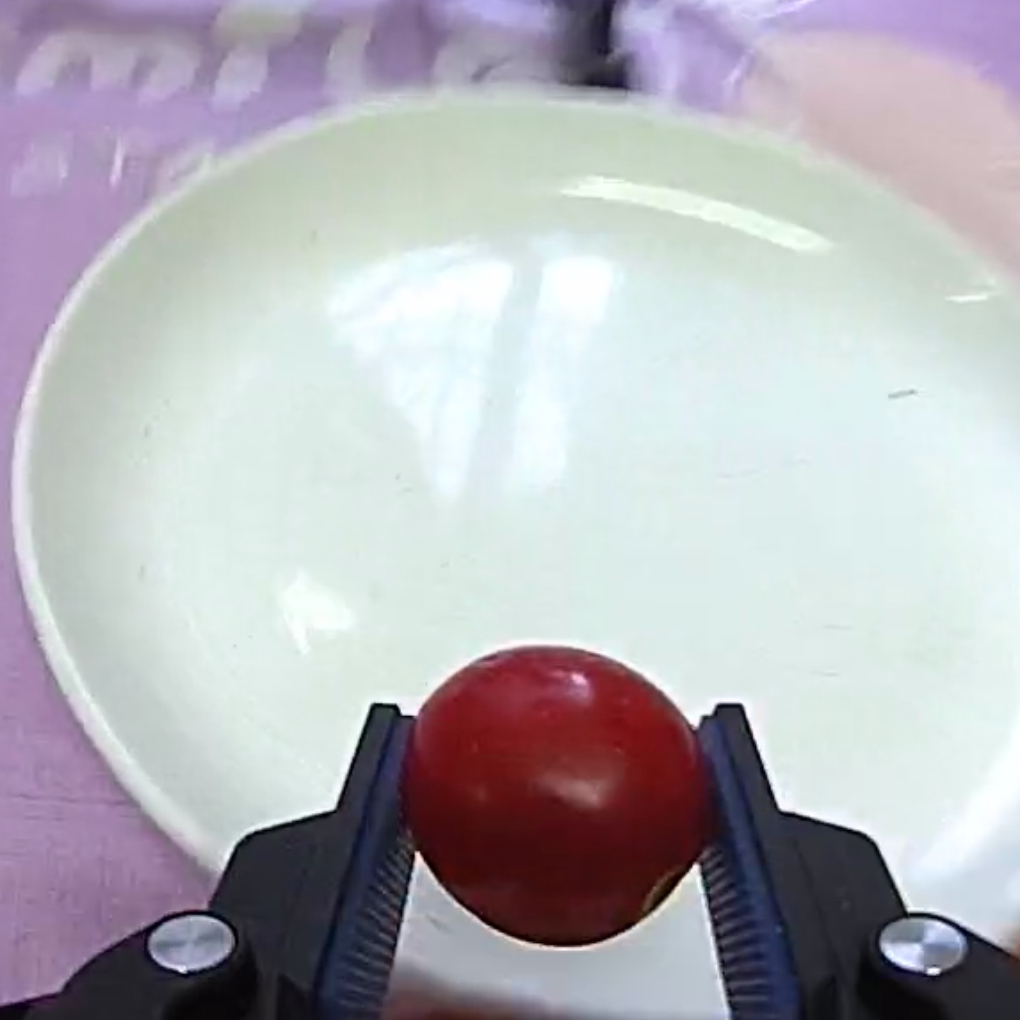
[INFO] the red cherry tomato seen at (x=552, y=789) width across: 31 millimeters.
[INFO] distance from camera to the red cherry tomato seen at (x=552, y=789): 100 millimeters.
